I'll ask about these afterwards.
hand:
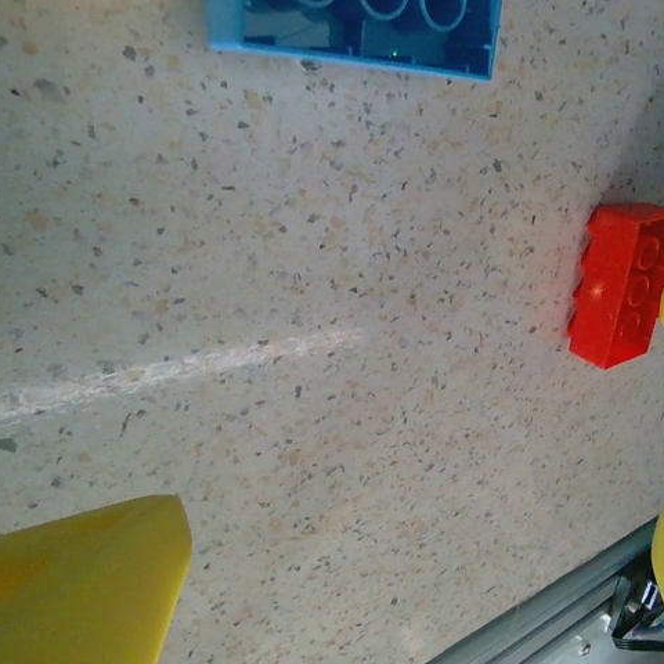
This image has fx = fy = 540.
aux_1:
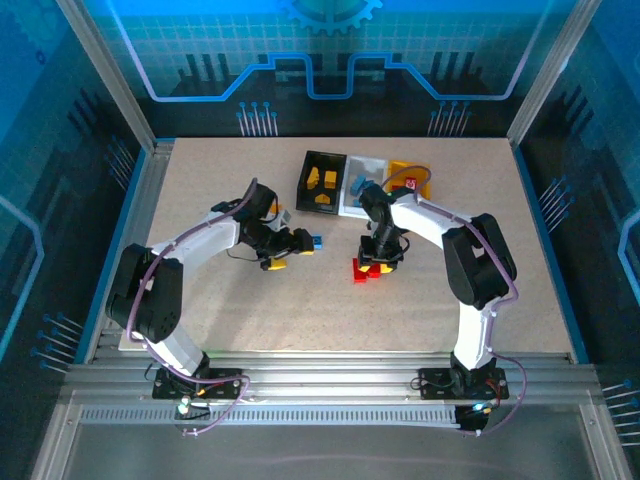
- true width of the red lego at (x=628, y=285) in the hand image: 3 cm
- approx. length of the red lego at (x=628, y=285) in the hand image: 7 cm
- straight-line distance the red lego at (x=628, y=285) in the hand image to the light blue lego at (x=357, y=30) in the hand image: 14 cm
